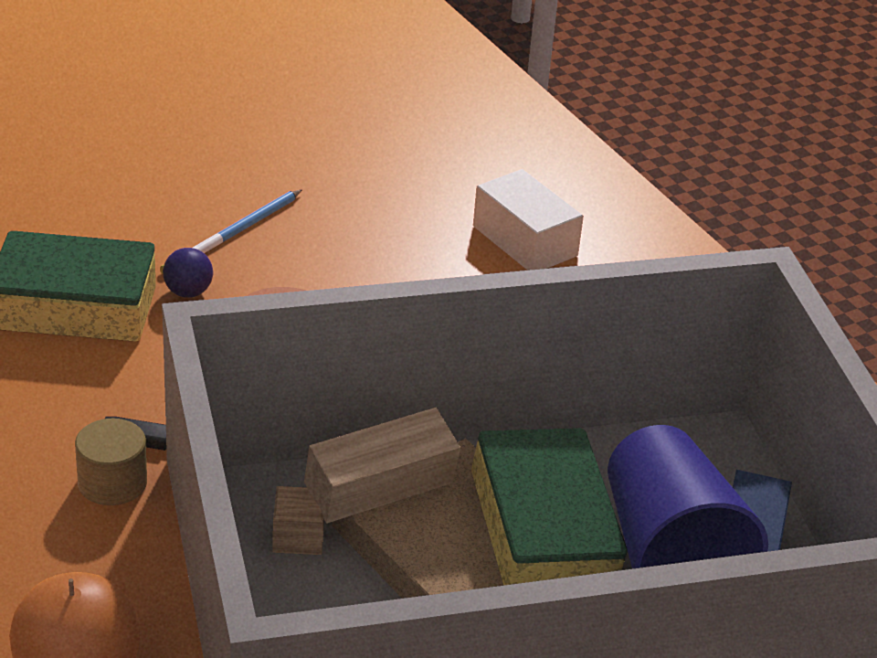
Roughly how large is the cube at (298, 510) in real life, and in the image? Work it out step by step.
True span ≈ 3.8 cm
Edges: (297, 553), (300, 487)
Apparent span = √((300 − 297)² + (553 − 487)²) = 66 px
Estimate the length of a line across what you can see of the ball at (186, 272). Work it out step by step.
True span ≈ 3.2 cm
Edges: (163, 272), (212, 272)
Apparent span = 212 − 163 = 49 px
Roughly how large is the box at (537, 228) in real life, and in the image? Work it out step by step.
True span ≈ 8.2 cm
Edges: (482, 184), (573, 257)
Apparent span = √((573 − 482)² + (257 − 184)²) = 117 px
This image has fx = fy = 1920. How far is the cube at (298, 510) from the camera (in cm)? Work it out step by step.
Depth = focal length × true span ÷ apparent span = 1920 × 3.8 ÷ 66 = 110.5 cm
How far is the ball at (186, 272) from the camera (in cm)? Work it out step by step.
Depth = focal length × true span ÷ apparent span = 1920 × 3.2 ÷ 49 = 125.4 cm
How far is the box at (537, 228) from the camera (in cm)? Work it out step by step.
Depth = focal length × true span ÷ apparent span = 1920 × 8.2 ÷ 117 = 134.6 cm
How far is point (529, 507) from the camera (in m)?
1.057
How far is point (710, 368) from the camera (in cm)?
119.8
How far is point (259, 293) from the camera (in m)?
1.265
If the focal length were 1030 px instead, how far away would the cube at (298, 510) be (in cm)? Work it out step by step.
Depth = focal length × true span ÷ apparent span = 1030 × 3.8 ÷ 66 = 59.3 cm
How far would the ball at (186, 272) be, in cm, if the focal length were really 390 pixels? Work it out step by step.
Depth = focal length × true span ÷ apparent span = 390 × 3.2 ÷ 49 = 25.5 cm
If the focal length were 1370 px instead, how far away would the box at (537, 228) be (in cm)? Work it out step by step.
Depth = focal length × true span ÷ apparent span = 1370 × 8.2 ÷ 117 = 96.0 cm
